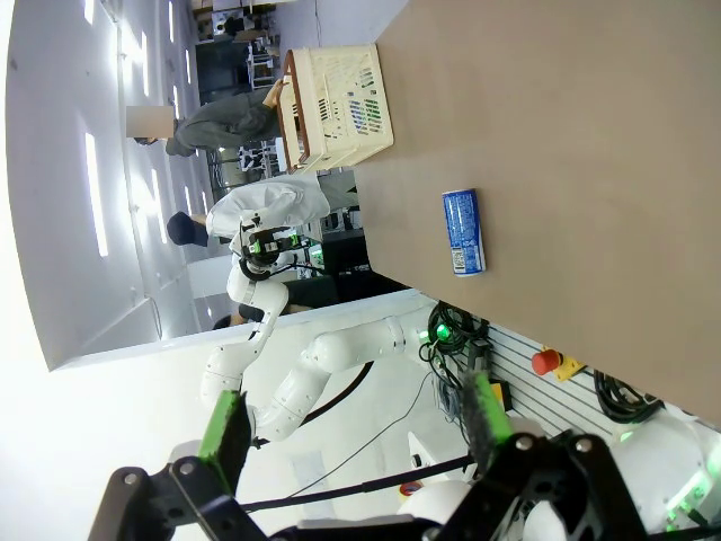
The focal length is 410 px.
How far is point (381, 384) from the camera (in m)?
1.850
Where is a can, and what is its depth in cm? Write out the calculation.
Location: (462, 231)
Opposite edges: (458, 190), (469, 275)
Apparent size = sqrt((469 - 458)^2 + (275 - 190)^2) = 86 px
Real size: about 13.3 cm
Distance = focal length * real size / apparent size = 410 * 13.3 / 86 = 63.4 cm
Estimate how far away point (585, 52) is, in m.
0.331
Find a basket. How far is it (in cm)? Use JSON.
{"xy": [339, 91], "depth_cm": 84.3}
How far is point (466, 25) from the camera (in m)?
0.512
